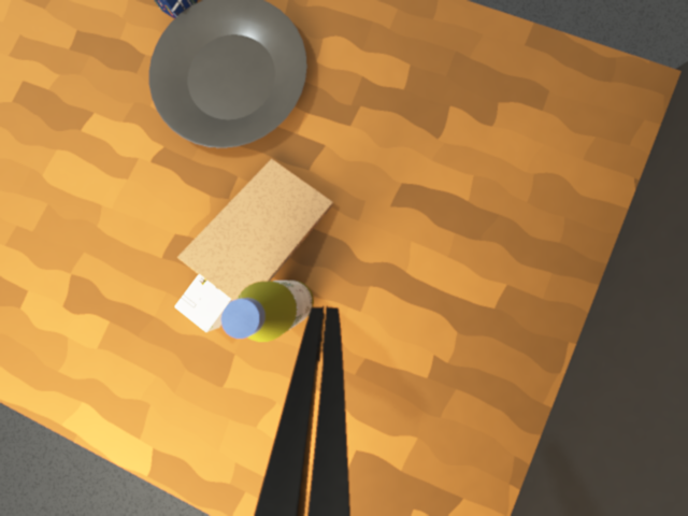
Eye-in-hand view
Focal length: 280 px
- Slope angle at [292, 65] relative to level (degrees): 16
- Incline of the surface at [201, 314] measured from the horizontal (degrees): 0
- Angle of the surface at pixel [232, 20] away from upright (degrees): 72
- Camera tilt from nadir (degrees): 6
